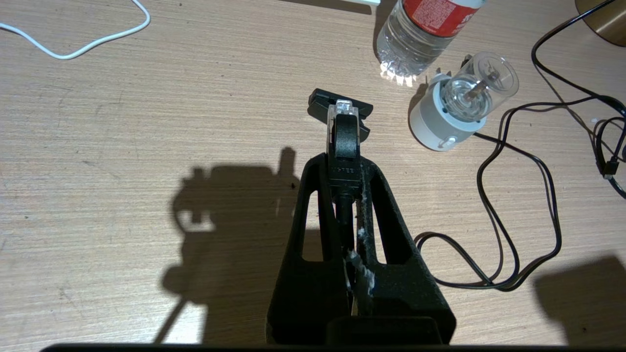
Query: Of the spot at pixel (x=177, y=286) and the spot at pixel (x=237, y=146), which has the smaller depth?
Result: the spot at pixel (x=177, y=286)
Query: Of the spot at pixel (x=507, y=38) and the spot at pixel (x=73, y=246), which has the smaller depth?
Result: the spot at pixel (x=73, y=246)
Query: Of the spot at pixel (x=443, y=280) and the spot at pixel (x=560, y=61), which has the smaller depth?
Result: the spot at pixel (x=443, y=280)
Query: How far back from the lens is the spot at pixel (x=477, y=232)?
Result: 31cm
